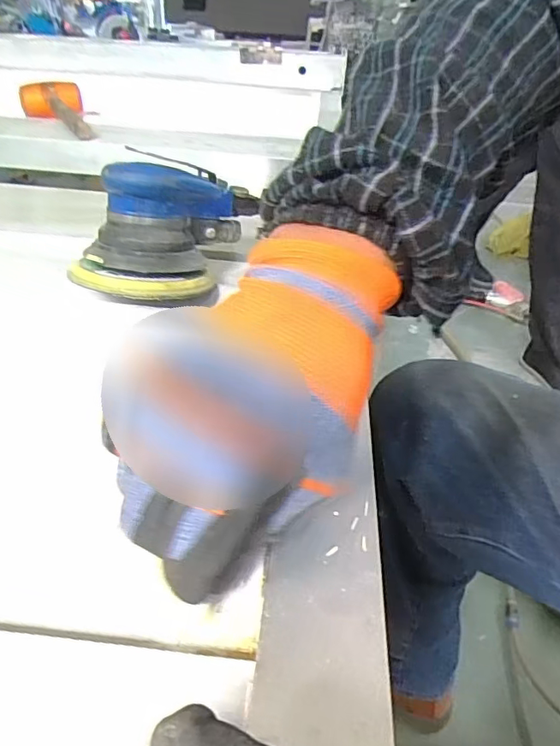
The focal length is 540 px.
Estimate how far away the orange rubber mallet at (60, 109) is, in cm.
92.1
